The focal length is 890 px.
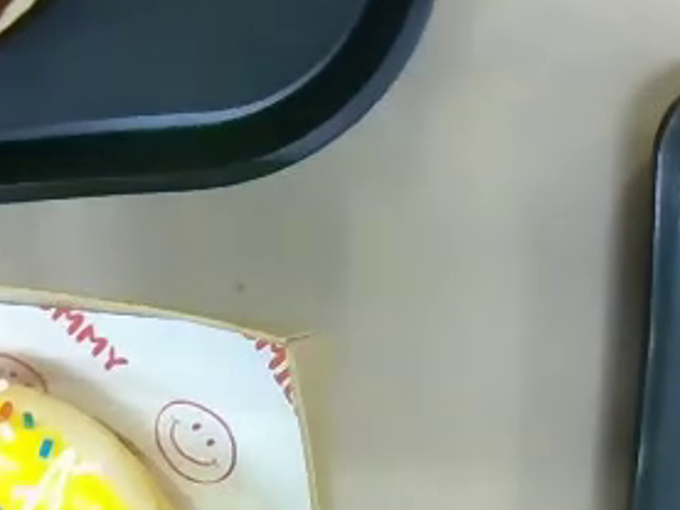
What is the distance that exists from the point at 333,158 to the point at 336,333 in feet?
0.22

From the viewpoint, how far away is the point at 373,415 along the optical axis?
34.2cm

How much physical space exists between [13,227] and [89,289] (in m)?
0.04

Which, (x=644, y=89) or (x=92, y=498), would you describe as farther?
(x=644, y=89)

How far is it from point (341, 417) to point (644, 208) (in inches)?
5.54

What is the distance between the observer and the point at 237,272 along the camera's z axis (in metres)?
0.33

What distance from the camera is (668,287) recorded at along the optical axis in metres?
0.32

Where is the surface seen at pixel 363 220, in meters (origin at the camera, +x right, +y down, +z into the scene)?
(0.009, -0.013, 0.326)

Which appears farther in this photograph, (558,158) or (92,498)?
(558,158)

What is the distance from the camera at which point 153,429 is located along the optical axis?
0.478 ft

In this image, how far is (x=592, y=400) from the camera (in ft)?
1.10

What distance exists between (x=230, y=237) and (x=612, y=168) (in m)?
0.14

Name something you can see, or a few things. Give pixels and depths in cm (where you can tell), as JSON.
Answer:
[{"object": "paper-lined cardboard box", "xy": [269, 432], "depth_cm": 14.2}, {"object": "small black tray", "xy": [269, 60]}]

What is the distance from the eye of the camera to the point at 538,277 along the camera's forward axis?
12.90 inches

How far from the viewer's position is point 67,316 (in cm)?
14.7

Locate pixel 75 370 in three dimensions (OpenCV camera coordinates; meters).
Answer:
(-0.045, 0.019, 0.148)

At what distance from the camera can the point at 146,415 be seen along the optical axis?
0.478ft

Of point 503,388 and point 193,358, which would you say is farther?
point 503,388
